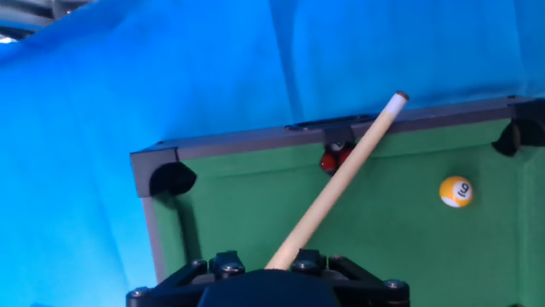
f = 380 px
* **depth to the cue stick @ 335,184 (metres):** 0.31
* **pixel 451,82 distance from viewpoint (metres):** 0.37
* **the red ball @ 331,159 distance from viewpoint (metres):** 0.36
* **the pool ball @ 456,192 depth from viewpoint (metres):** 0.31
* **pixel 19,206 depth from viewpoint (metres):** 0.41
